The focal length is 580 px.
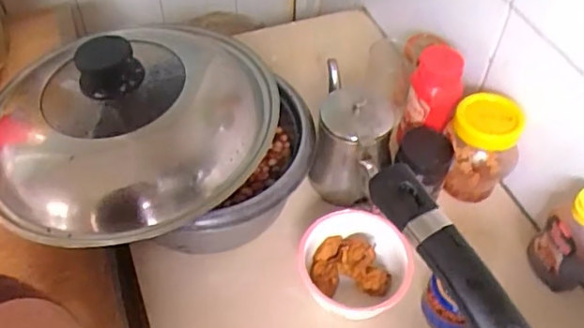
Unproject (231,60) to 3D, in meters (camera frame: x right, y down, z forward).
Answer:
(-0.076, -0.131, 0.733)

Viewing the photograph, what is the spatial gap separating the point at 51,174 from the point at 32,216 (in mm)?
55

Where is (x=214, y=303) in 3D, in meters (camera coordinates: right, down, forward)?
(-0.088, 0.158, 0.660)

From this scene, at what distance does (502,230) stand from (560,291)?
10.2cm

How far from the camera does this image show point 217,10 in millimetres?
1262

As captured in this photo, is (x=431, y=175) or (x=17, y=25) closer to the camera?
(x=431, y=175)

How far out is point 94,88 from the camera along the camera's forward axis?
0.623m

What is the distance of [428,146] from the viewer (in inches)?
28.37

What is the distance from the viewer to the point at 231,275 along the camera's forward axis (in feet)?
2.234

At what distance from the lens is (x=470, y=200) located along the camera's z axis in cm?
77.0

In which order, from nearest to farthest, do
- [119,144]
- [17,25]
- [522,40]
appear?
1. [119,144]
2. [522,40]
3. [17,25]

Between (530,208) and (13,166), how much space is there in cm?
62.8

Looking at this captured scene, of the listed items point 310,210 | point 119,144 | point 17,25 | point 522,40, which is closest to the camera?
point 119,144

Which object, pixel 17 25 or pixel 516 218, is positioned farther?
pixel 17 25

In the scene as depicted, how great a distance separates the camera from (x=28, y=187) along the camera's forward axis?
64.5 centimetres

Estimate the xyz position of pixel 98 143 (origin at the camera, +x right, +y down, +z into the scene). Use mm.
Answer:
(-204, -21, 611)

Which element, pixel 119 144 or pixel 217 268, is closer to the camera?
pixel 119 144

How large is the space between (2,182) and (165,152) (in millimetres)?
209

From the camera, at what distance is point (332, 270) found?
65.0 centimetres

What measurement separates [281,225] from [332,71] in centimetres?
21.1

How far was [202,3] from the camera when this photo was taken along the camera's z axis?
4.138 ft

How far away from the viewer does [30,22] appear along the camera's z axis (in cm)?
95.5

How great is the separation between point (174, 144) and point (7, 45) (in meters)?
0.514
